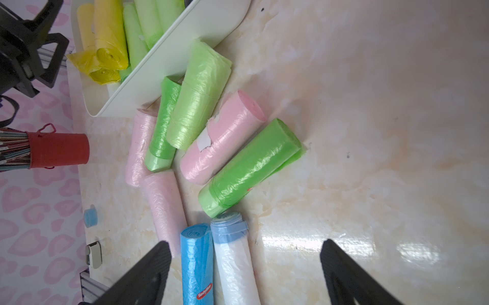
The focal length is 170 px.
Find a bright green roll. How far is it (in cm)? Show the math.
Position in the image: (207, 73)
Opposite edges: (184, 150), (213, 50)
Apparent size = sqrt((213 - 184)^2 + (150 - 50)^2) = 104 px
Actual size: about 13.3 cm
Distance from the camera = focal length * actual size / apparent size = 170 * 13.3 / 104 = 21.7 cm
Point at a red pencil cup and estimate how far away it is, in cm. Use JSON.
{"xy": [56, 149], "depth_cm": 47.3}
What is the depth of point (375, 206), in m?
0.168
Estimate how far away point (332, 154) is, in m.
0.186
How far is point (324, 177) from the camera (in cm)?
19.1
